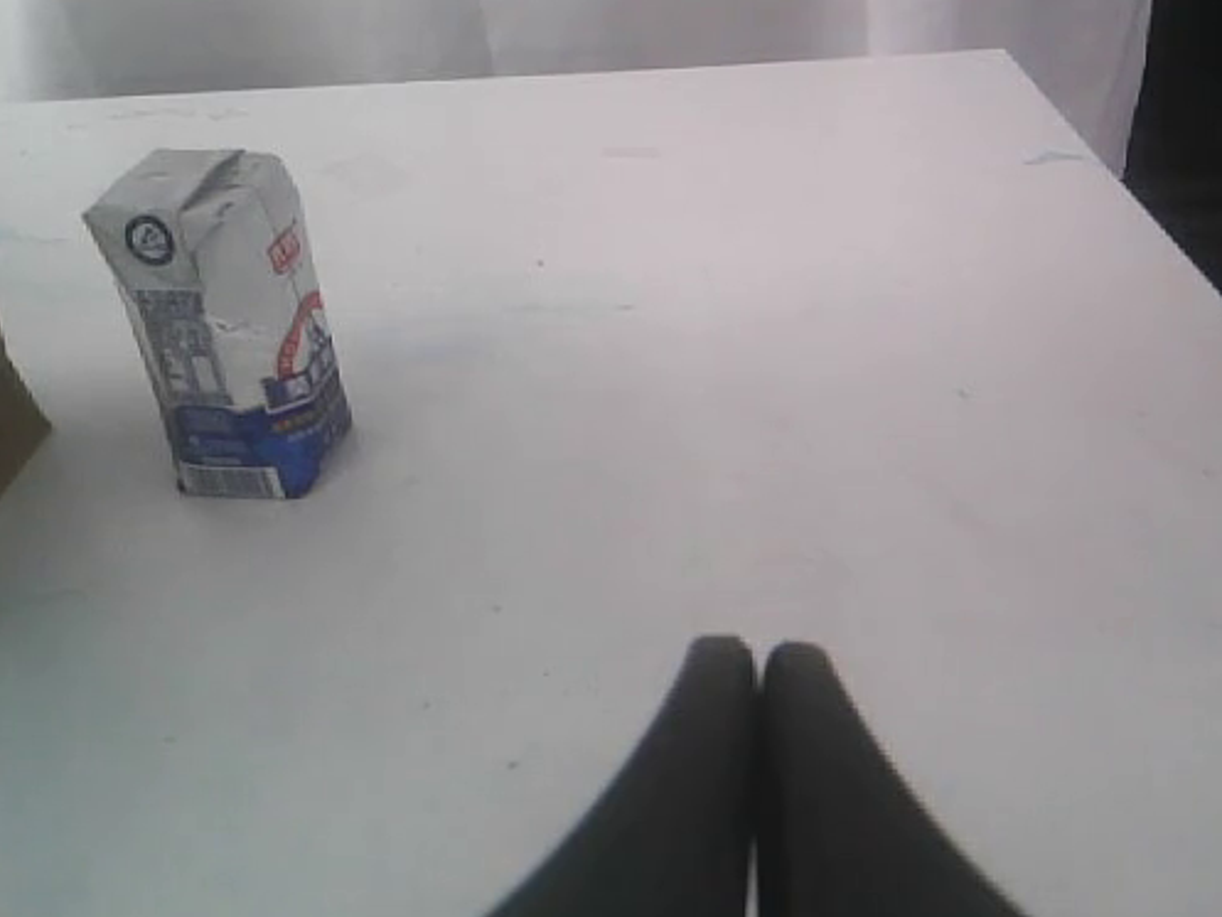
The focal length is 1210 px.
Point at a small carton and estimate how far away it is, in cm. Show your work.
Pixel: (200, 232)
Edge pixels: (171, 150), (295, 495)
Apparent size = √((295 − 171)² + (495 − 150)²) = 367 px
True size ≈ 11.3 cm
Distance from the camera = focal length × true size / apparent size = 1210 × 11.3 / 367 = 37.3 cm
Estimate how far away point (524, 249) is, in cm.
53.6
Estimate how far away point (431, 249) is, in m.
0.540
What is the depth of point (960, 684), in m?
0.323
